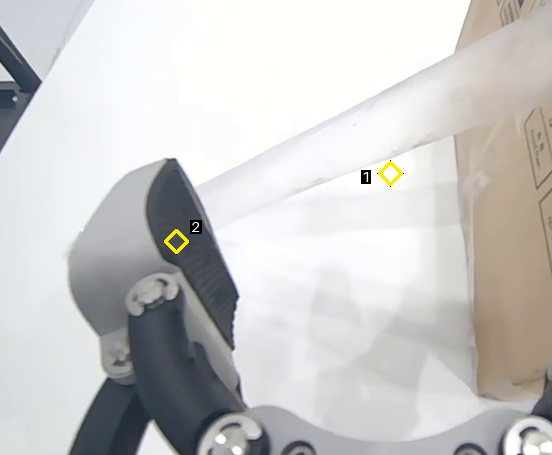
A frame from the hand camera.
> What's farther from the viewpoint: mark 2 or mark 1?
mark 1
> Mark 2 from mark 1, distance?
20.0 cm
